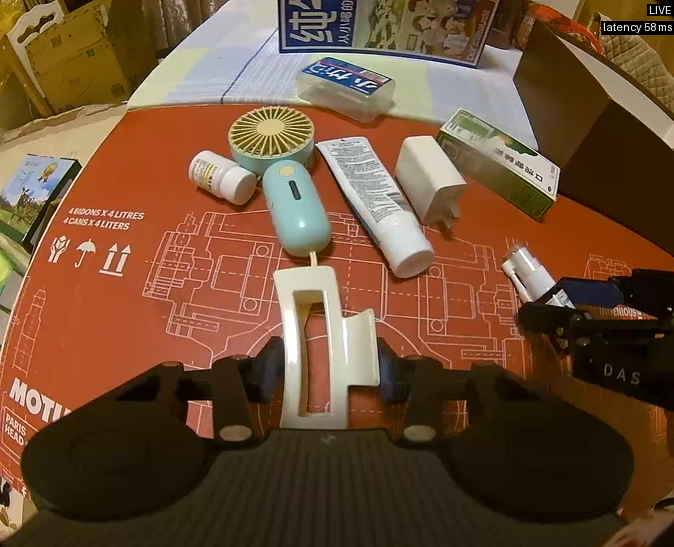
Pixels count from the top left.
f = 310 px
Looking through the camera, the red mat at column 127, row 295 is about 180 millimetres away.
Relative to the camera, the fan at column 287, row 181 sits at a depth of 188 millimetres.
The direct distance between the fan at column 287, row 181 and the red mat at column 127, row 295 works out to 131 millimetres.
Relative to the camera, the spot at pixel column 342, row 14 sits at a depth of 281 millimetres.
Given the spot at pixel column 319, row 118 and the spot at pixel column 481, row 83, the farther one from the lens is the spot at pixel column 481, row 83.
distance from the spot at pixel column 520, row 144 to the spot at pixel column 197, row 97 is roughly 326 millimetres
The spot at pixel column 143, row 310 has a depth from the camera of 176 millimetres.
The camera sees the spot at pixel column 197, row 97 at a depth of 281 millimetres.
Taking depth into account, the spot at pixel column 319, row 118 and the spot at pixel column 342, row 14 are 162 millimetres apart.
